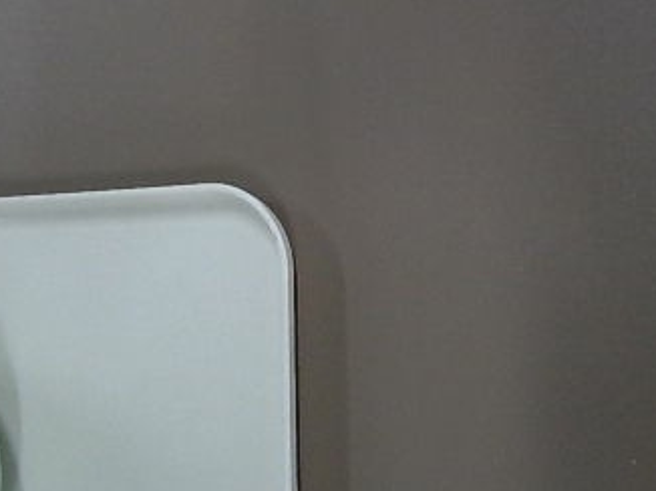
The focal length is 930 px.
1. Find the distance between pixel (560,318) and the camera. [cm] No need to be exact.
32 cm
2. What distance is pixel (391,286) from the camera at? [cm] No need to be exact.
35 cm
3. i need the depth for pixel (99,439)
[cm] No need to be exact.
40 cm
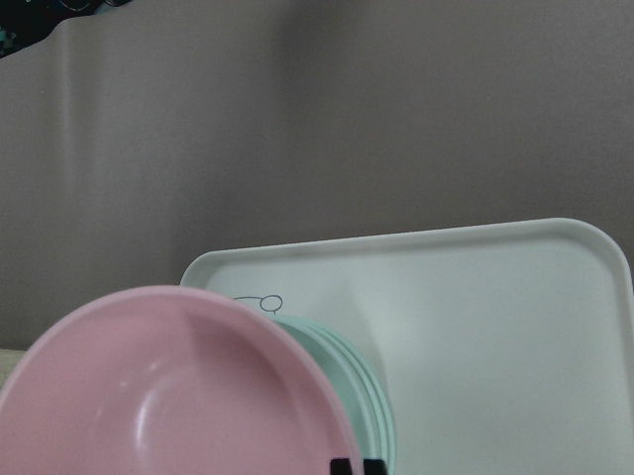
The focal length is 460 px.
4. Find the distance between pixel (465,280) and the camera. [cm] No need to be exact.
29 cm
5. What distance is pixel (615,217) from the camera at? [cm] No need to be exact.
26 cm
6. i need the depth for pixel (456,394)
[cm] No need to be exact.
28 cm
